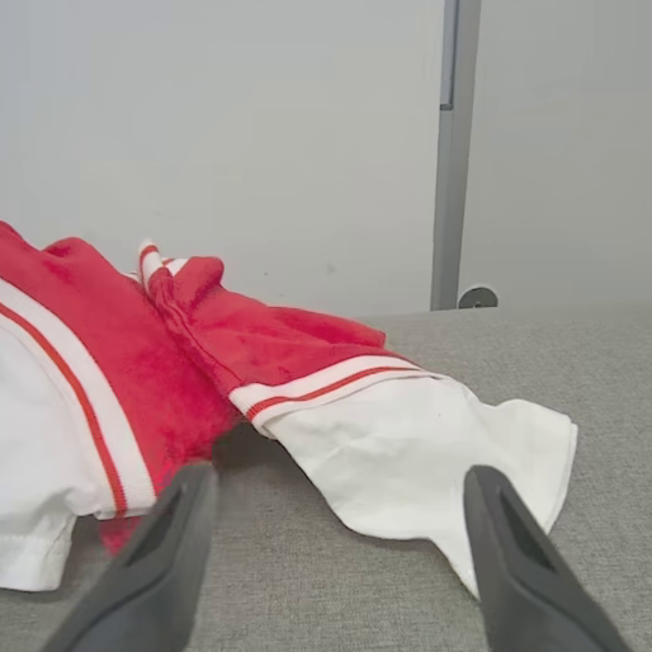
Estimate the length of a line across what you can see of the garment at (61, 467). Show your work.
Physical size ≈ 13.6 cm
Edges: (31, 589), (112, 267)
Apparent size = √((112 − 31)² + (589 − 267)²) = 332 px
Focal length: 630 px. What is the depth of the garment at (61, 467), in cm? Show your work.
Distance from the camera = focal length × physical size ÷ apparent size = 630 × 13.6 ÷ 332 = 25.8 cm
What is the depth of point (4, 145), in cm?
53.7
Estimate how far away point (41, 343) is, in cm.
25.2
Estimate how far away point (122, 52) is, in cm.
50.8
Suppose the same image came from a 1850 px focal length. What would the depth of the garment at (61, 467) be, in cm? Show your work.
Distance from the camera = focal length × physical size ÷ apparent size = 1850 × 13.6 ÷ 332 = 75.8 cm
